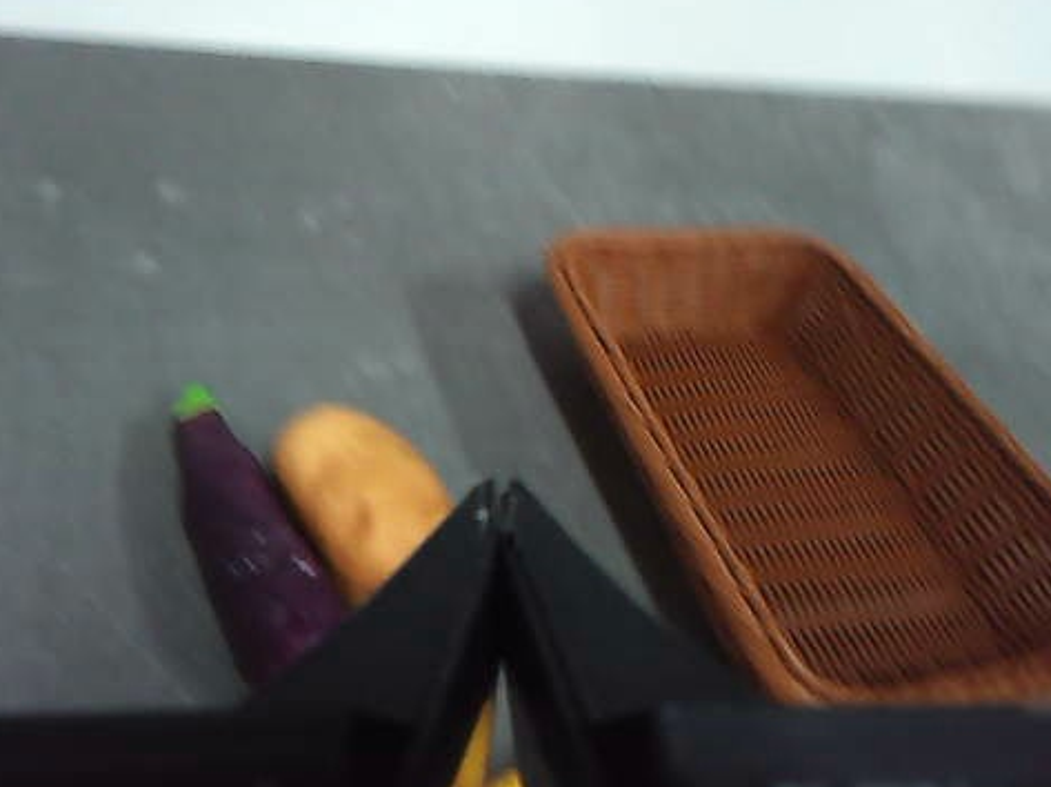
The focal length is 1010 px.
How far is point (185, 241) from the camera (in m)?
0.572
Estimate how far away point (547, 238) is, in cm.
66.0
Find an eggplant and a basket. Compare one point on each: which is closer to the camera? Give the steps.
Eggplant: at (276, 603), depth ≈ 36.0 cm
Basket: at (878, 552), depth ≈ 49.0 cm
Comparison: 36.0 < 49.0
Closer: eggplant
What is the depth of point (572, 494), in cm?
49.0
